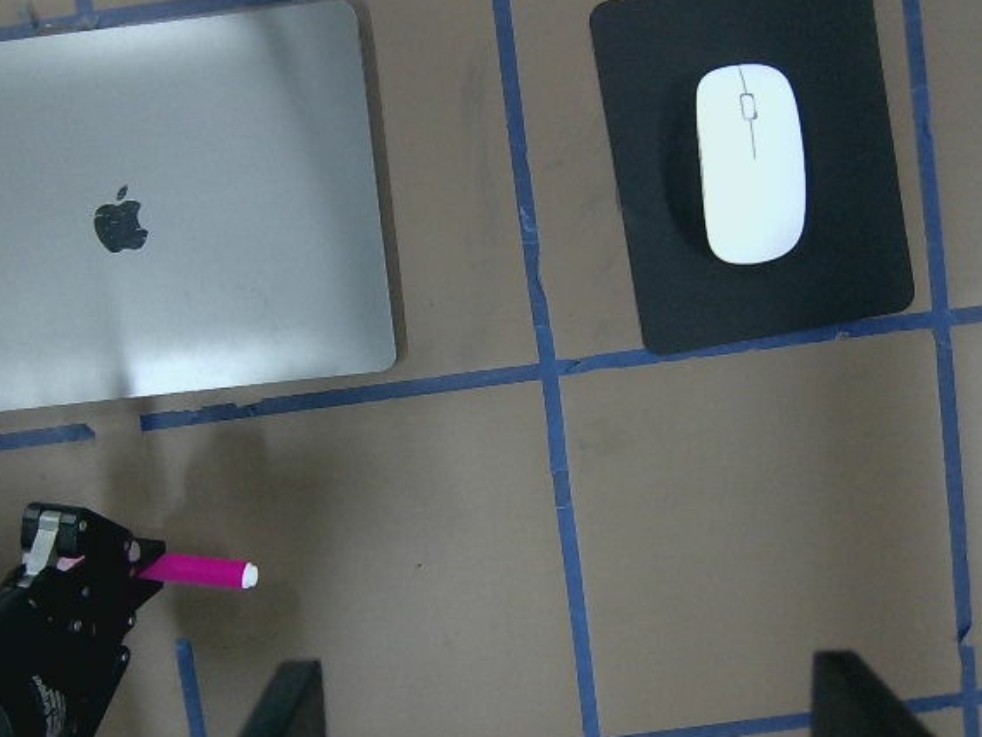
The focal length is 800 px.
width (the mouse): 5.8 cm.
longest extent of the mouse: 11.2 cm.
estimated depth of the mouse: 45.2 cm.
